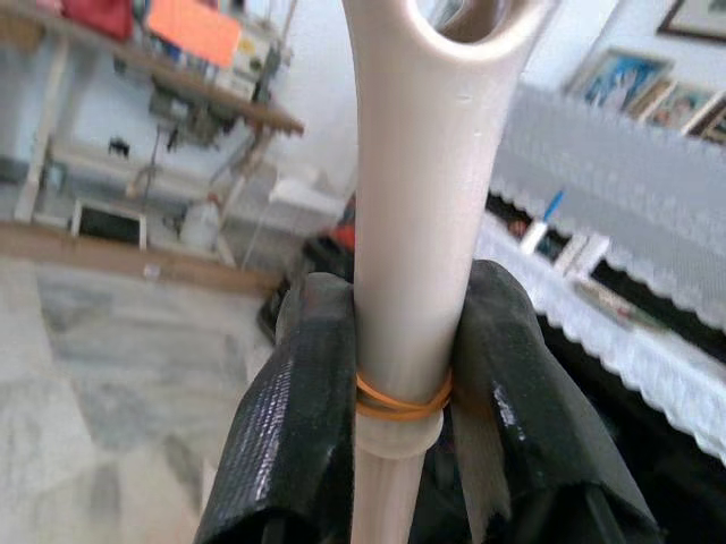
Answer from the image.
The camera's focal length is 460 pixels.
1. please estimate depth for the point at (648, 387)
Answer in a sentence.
The z-distance from the camera to the point at (648, 387) is 40 in.
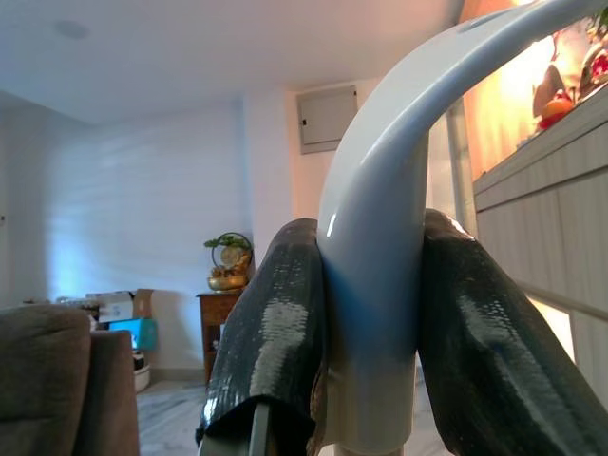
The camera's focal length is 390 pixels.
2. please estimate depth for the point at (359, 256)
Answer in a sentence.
The z-distance from the camera to the point at (359, 256) is 3 in.
